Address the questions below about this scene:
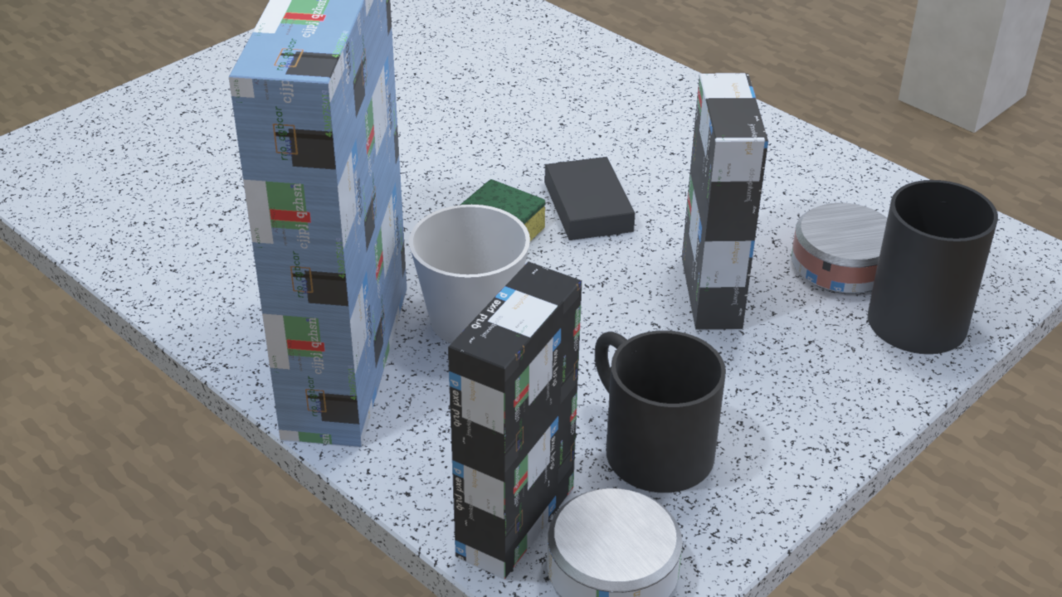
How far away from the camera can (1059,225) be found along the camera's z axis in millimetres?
2536

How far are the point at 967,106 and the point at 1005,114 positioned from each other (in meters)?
0.127

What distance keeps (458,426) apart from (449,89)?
600 mm

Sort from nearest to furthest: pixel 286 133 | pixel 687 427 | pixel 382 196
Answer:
pixel 286 133 < pixel 687 427 < pixel 382 196

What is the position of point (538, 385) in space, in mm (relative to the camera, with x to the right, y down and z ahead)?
(5, 52, 857)

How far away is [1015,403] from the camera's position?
2178mm

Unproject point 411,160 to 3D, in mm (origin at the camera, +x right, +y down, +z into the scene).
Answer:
(-107, -124, 1288)

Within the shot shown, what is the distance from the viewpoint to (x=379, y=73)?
38.01 inches

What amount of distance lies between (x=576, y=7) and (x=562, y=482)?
231.9 cm

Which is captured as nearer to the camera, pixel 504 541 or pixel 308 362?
pixel 504 541

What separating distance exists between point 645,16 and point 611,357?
214.7 centimetres

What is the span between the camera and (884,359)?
3.562ft

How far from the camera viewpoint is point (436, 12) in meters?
1.503

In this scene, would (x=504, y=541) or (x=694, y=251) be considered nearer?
(x=504, y=541)

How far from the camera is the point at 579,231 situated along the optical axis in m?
1.193

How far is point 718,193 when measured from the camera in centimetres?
102.8

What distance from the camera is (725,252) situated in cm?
106.2
